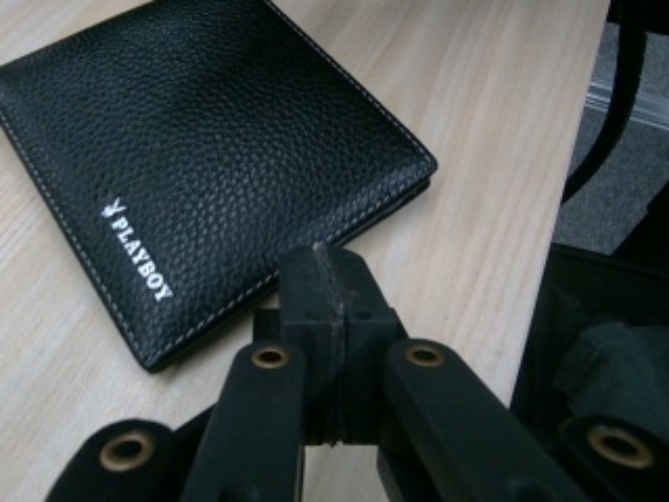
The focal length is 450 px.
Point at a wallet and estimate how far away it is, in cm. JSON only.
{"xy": [216, 155], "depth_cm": 13.2}
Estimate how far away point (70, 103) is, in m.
0.142
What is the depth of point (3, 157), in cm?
15.2
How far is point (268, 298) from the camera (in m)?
0.121
